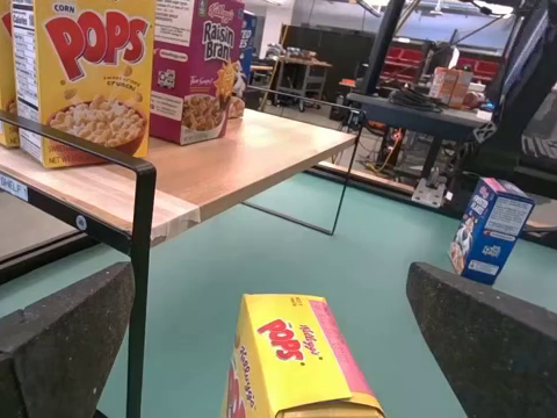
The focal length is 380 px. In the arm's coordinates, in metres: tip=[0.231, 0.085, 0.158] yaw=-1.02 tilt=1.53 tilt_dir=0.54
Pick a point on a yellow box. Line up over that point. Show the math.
Yellow box: at (81, 38)
Where the gripper would land: below the picture
Gap right in the picture ≈ -0.107 m
Gap up in the picture ≈ 0.134 m
Picture right, in the arm's axes = (cos(yaw), sin(yaw)) = (cos(-1.02), sin(-1.02)) = (0.523, -0.852)
Picture up, in the arm's axes = (-sin(yaw), cos(yaw)) = (0.852, 0.523)
Move = gap right × picture right + gap up × picture up = -0.107 × (0.523, -0.852) + 0.134 × (0.852, 0.523) = (0.058, 0.161) m
Target = tip + move = (0.231, 0.085) + (0.058, 0.161) = (0.289, 0.246) m
Length of the move = √(0.058² + 0.161²) = 0.171 m
Already lined up (within 0.02 m)? 0.171 ≥ 0.02, so no
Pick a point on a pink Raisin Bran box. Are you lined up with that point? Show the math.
Pink Raisin Bran box: at (197, 23)
Where the gripper would land: below the picture
Gap right in the picture ≈ -0.054 m
Gap up in the picture ≈ 0.224 m
Picture right, in the arm's axes = (cos(yaw), sin(yaw)) = (cos(-1.02), sin(-1.02)) = (0.523, -0.852)
Picture up, in the arm's axes = (-sin(yaw), cos(yaw)) = (0.852, 0.523)
Move = gap right × picture right + gap up × picture up = -0.054 × (0.523, -0.852) + 0.224 × (0.852, 0.523) = (0.163, 0.163) m
Target = tip + move = (0.231, 0.085) + (0.163, 0.163) = (0.394, 0.248) m
Length of the move = √(0.163² + 0.163²) = 0.231 m
Lined up (within 0.02 m)? 0.231 ≥ 0.02, so no
